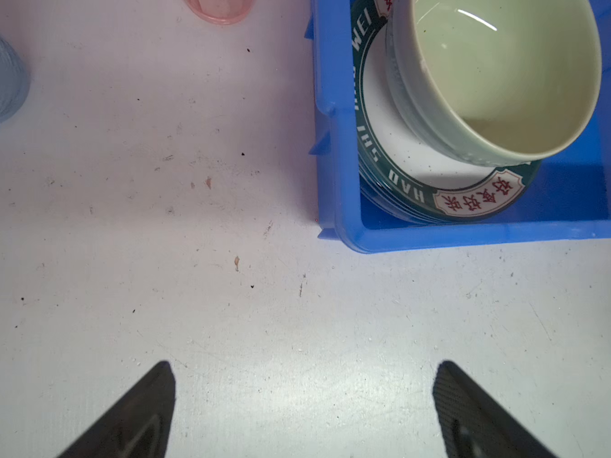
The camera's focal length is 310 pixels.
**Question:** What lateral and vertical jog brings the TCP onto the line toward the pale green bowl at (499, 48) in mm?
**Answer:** right 163, up 84

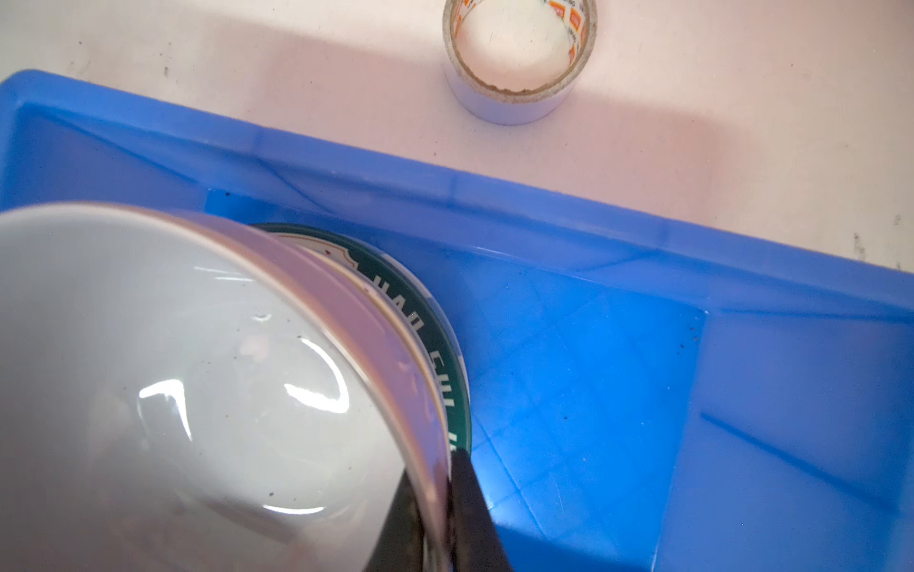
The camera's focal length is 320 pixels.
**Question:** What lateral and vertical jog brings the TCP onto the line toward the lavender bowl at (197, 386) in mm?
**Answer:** left 84, up 6

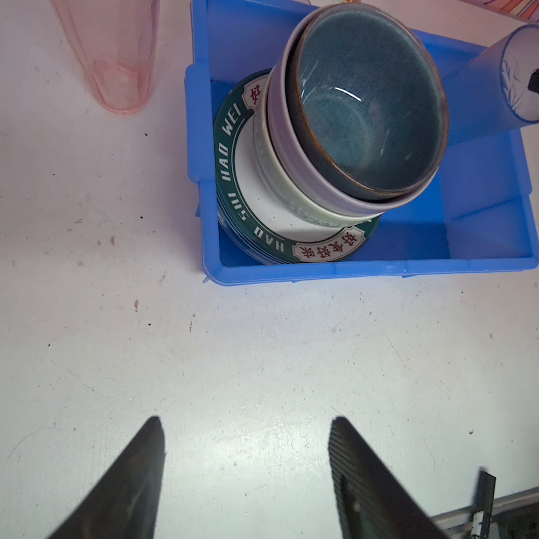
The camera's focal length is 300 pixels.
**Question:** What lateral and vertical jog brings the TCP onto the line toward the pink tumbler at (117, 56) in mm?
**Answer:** left 99, up 118

